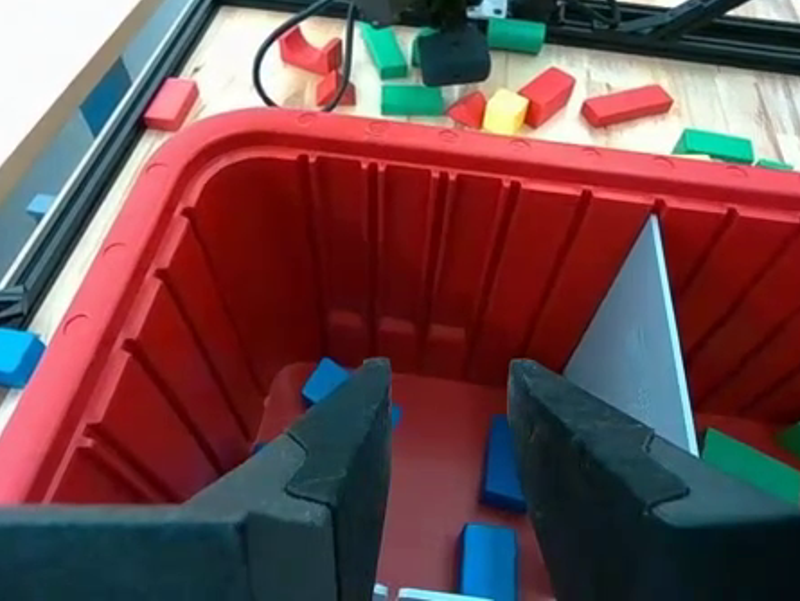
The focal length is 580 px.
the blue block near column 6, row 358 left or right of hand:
left
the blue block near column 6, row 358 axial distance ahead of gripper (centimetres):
24
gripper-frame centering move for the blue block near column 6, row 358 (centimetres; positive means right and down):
[-27, 12]
